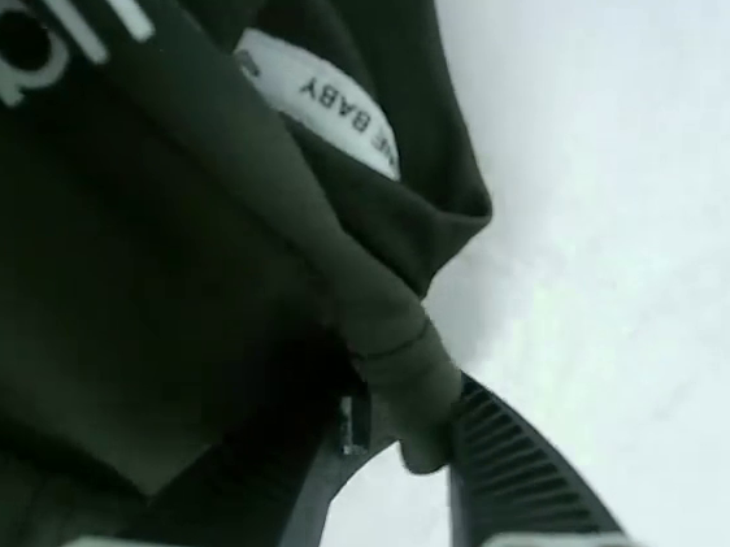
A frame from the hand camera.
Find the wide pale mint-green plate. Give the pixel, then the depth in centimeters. I can't tell, because I don't see any wide pale mint-green plate.
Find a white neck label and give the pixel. [322, 104]
